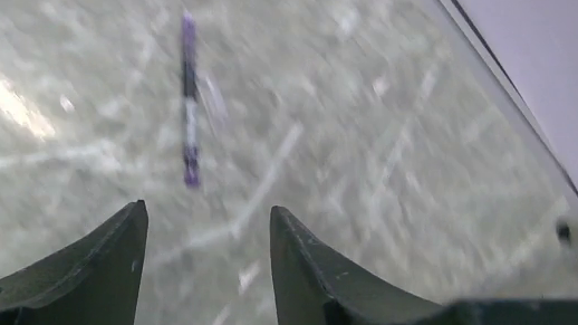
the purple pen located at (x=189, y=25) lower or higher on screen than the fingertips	Higher.
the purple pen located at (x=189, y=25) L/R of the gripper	Left.
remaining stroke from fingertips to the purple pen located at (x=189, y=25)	187 mm.
